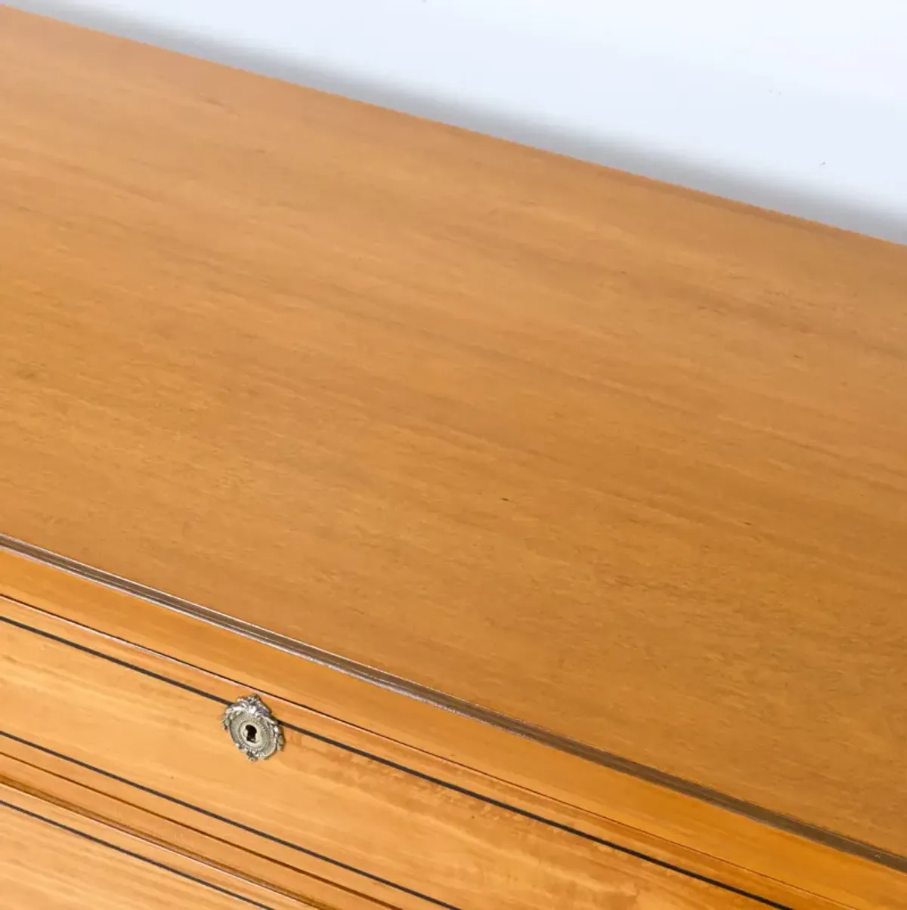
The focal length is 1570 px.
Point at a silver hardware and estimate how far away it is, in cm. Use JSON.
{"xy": [252, 728], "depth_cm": 102.2}
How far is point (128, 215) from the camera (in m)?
1.20
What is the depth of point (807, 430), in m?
1.12
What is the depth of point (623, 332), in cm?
116.8
